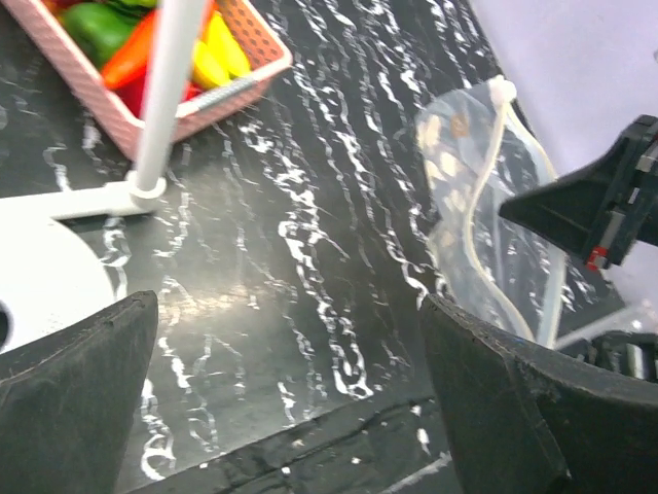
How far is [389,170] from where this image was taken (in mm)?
625

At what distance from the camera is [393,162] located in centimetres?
63.5

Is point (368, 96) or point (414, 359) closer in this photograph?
point (414, 359)

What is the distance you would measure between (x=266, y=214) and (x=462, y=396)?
41.7cm

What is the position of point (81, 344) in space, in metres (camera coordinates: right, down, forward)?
(-0.055, 0.022, 0.095)

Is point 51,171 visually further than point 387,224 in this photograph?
No

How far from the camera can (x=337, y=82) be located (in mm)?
640

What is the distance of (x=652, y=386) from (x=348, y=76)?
2.083 ft

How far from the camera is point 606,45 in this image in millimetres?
750

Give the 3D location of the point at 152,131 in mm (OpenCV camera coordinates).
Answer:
(-134, -88, 327)

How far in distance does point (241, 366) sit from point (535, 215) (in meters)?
0.30

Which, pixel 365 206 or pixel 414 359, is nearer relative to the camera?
pixel 414 359

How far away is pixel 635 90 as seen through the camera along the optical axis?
728 mm

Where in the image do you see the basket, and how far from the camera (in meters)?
[261, 72], 0.474 meters

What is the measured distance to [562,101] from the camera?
822 millimetres

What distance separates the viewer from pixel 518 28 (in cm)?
86.2

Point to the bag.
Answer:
(482, 206)

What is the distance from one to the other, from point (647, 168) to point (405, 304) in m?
0.31

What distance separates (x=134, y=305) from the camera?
12.9 centimetres
